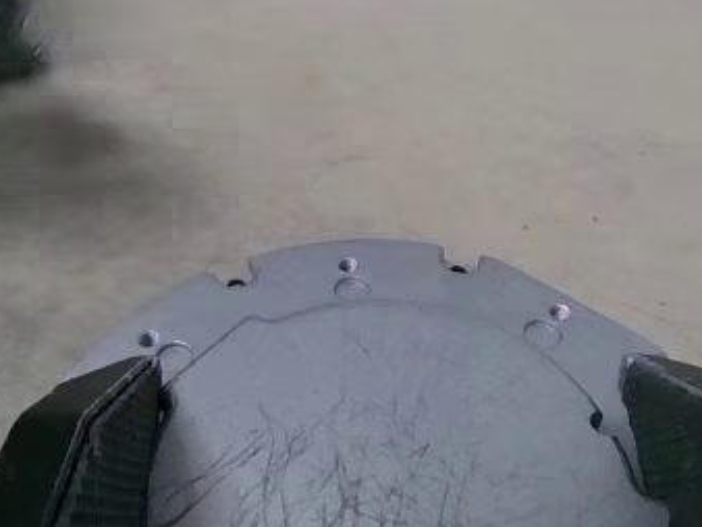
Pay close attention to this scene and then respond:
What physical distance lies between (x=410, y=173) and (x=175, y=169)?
51mm

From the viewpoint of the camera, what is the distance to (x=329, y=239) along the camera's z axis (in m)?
0.171

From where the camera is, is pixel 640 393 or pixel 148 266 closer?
pixel 640 393

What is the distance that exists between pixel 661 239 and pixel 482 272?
0.069 meters

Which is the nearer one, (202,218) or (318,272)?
(318,272)

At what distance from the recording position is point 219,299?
0.374 ft

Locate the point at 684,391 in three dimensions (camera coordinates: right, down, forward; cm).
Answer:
(3.6, 1.4, 9.2)

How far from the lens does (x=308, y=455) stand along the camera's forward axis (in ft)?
0.310

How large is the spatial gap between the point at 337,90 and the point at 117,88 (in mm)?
53

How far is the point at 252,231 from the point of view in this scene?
0.543 ft

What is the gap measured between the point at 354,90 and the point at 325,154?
0.088ft

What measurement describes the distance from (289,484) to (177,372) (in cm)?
2.3

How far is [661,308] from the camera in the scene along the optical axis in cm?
16.0

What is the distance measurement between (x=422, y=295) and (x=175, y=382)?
36mm

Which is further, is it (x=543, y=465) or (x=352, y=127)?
(x=352, y=127)

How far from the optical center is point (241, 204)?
0.171 metres

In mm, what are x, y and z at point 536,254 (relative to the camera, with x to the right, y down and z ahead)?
(37, -2, 168)

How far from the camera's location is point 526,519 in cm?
9.0

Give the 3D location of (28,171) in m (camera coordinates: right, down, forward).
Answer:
(-0.068, -0.019, 0.168)

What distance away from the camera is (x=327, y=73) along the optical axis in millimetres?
209

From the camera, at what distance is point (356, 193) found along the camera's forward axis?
0.177 m
